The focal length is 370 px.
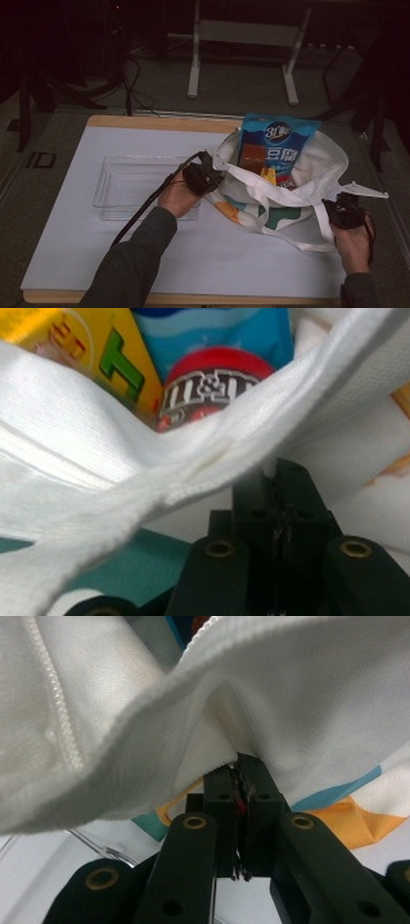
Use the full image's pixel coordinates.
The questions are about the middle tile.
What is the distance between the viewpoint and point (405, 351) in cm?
9.3

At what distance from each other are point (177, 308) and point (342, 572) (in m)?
0.14

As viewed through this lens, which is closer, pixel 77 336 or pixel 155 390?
pixel 77 336

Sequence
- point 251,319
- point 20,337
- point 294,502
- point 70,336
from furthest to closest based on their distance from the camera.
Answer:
1. point 251,319
2. point 70,336
3. point 20,337
4. point 294,502

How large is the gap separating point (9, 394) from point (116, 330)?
0.07m

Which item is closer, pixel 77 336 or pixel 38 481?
pixel 38 481

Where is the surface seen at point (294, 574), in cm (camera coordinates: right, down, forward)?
(1.9, 2.3, 7.5)

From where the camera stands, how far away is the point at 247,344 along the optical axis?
0.18 metres

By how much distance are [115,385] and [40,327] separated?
0.04m

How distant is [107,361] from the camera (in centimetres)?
16.3

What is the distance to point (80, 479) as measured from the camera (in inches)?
4.60

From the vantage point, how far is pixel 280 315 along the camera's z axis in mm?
173

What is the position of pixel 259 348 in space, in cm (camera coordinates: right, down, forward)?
(2.7, -5.6, 18.3)

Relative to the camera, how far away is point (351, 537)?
0.237ft

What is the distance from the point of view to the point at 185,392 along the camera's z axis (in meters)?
0.17

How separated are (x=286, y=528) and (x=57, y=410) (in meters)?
0.08

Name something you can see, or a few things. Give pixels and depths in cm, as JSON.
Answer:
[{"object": "yellow carton", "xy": [80, 329], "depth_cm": 14.7}]

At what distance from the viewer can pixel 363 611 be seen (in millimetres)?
53
